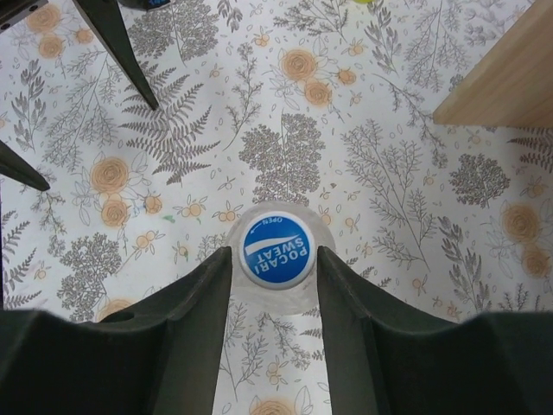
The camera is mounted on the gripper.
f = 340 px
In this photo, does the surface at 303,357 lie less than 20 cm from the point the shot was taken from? No.
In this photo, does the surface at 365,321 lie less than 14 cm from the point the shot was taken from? Yes.
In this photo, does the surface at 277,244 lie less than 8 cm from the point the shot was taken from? No.
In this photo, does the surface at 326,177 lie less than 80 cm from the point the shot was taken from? Yes.
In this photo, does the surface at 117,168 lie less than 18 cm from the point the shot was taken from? No.
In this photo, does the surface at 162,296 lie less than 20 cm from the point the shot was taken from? Yes.
